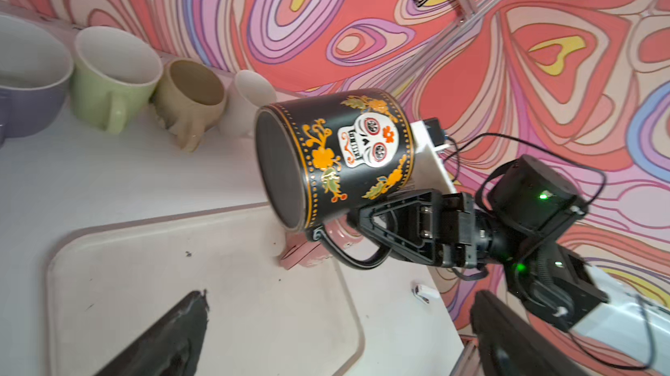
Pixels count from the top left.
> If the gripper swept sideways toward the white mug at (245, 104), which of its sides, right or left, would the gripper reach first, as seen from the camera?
Right
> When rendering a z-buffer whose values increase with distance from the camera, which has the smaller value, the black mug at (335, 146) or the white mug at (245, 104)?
The black mug
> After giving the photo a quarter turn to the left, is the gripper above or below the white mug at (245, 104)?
Above
